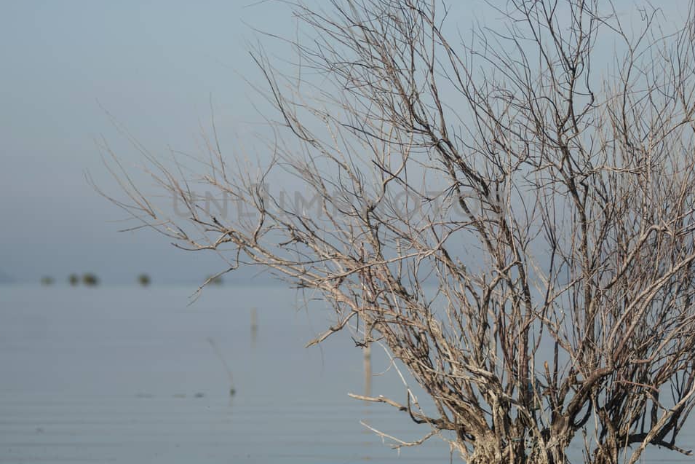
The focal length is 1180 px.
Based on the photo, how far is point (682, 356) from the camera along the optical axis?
1236 cm

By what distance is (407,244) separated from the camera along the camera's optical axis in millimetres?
12373

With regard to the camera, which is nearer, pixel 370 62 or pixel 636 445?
pixel 370 62

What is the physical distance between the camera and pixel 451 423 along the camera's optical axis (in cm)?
1271

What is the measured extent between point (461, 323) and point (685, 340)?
234cm

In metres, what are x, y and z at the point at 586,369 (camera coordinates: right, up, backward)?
(2.46, -1.41, -12.17)

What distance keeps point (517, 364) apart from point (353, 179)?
256cm

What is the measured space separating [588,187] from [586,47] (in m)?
1.44

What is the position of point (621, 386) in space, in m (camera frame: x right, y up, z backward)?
(2.88, -1.62, -12.50)

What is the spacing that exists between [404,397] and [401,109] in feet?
81.9

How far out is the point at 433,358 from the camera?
13.7 metres

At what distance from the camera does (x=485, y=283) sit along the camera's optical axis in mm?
12054

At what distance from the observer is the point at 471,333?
12254mm

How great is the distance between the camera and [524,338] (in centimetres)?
1215

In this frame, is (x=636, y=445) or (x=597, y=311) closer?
(x=597, y=311)

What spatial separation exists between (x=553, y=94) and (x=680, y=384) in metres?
3.44

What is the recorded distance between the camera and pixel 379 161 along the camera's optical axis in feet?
39.6

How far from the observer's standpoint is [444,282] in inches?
484

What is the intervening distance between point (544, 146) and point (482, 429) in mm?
3031

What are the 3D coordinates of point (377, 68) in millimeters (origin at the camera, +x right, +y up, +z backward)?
(304, 1659, -11963)

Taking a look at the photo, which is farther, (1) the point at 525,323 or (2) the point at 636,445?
(2) the point at 636,445
